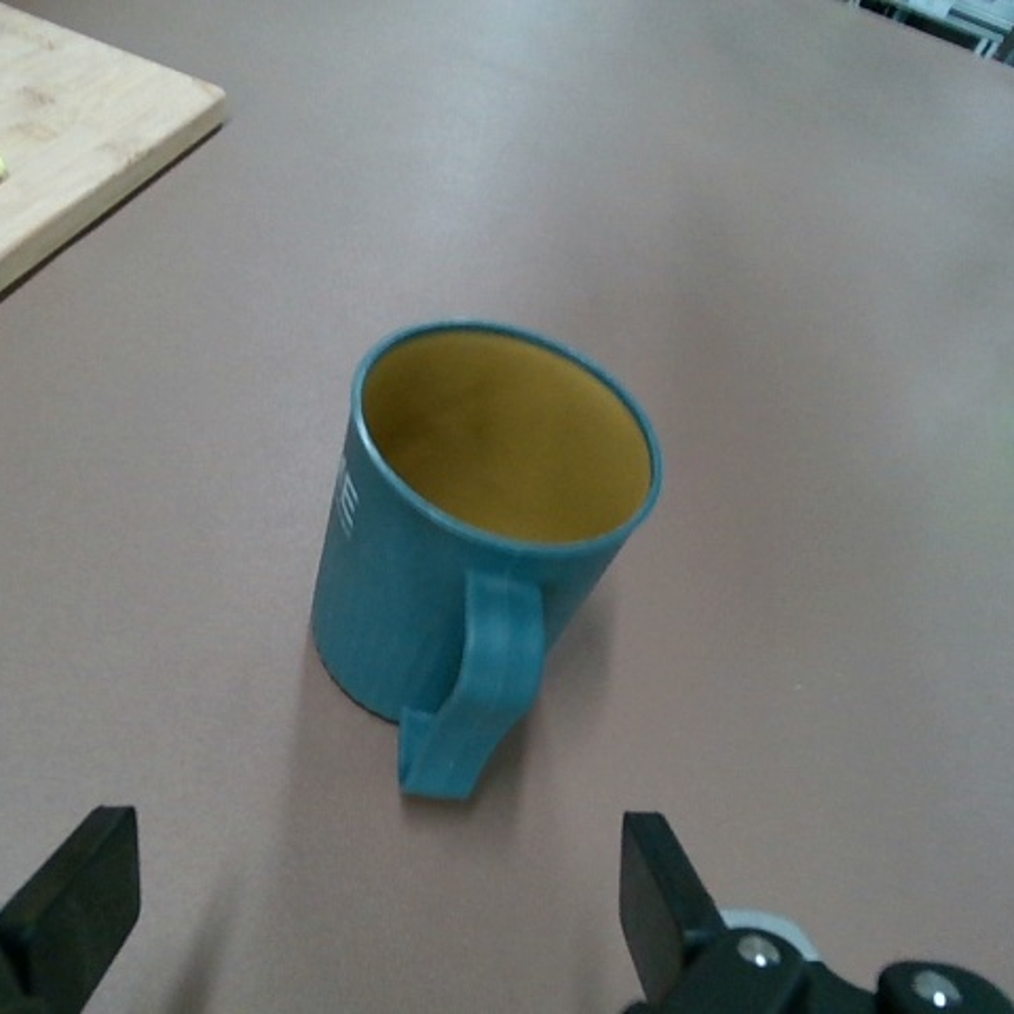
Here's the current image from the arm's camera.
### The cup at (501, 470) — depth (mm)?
252 mm

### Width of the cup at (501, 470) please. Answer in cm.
6.5 cm

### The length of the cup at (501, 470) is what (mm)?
116 mm

